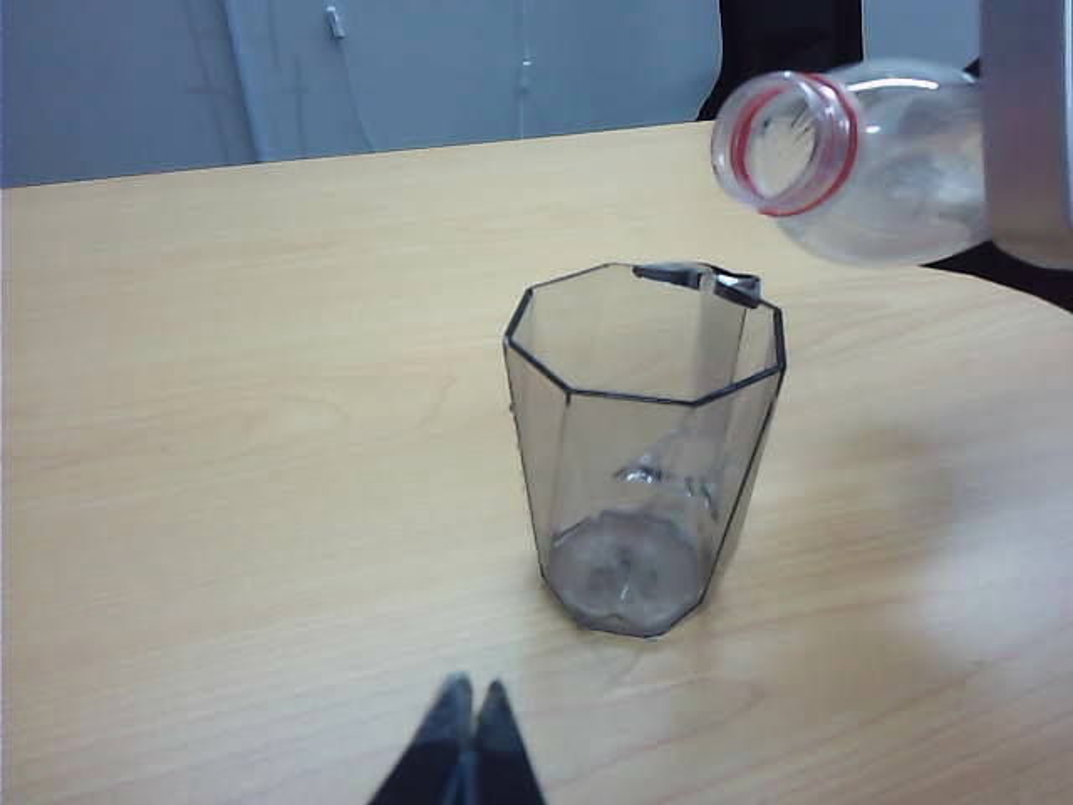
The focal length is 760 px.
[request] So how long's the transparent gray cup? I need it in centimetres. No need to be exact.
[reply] 12
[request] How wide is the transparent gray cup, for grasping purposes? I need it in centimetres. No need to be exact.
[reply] 7
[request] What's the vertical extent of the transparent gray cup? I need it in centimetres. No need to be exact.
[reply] 10
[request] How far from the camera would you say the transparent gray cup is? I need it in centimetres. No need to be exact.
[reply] 19
